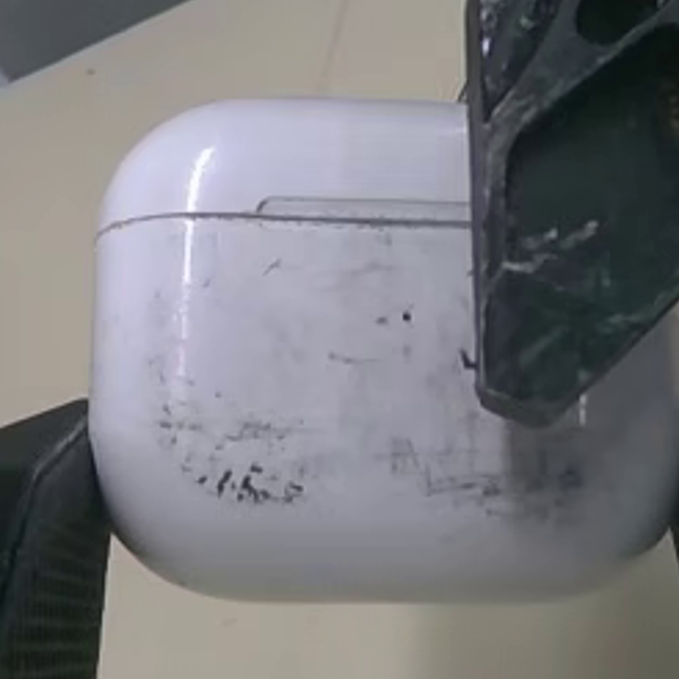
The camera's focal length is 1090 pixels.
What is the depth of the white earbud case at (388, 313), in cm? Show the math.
Actual span ~ 4.2 cm
Edge pixels: (384, 599), (392, 103)
Span in the image = sqrt((392 - 384)**2 + (599 - 103)**2) = 496 px
Distance from the camera = focal length * actual span / span in the image = 1090 * 4.2 / 496 = 9.2 cm
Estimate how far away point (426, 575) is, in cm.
8.8
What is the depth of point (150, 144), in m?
0.097
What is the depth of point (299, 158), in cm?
9.3
